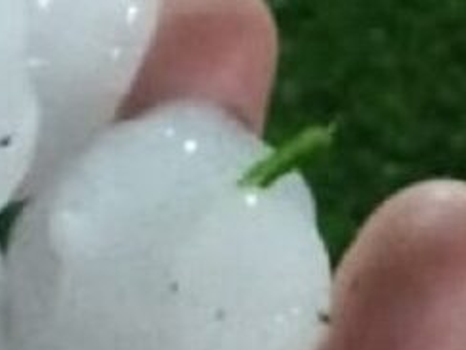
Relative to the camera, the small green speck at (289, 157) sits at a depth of 0.375 m.
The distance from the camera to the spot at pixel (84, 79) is 0.389 m.
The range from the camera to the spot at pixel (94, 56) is 0.388 m.
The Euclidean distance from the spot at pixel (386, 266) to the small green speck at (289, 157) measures 0.015 m.
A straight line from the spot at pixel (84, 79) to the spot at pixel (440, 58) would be 0.146 m long.
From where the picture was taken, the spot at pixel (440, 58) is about 0.524 m away.
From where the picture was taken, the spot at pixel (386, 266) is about 0.382 m away.
